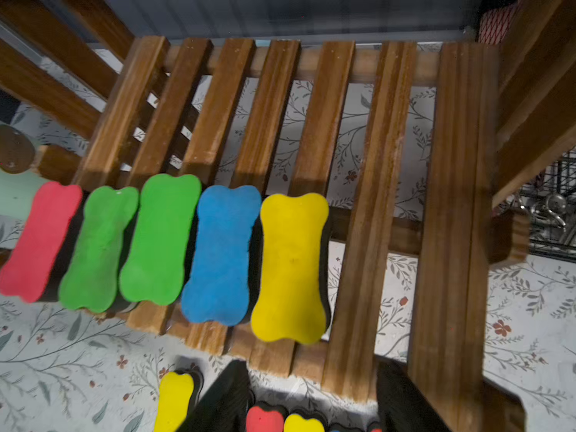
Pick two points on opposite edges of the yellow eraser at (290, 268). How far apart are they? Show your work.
Physical size ≈ 3.3 cm
Edge pixels: (261, 268), (326, 268)
Apparent size = 326 - 261 = 65 px
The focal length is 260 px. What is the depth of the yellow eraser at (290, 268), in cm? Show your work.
Depth = focal length * physical size / apparent size = 260 * 3.3 / 65 = 13.2 cm
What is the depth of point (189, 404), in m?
0.27
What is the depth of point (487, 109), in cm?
15.8
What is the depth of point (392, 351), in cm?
26.7
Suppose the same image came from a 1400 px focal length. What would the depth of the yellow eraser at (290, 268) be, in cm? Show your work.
Depth = focal length * physical size / apparent size = 1400 * 3.3 / 65 = 71.1 cm
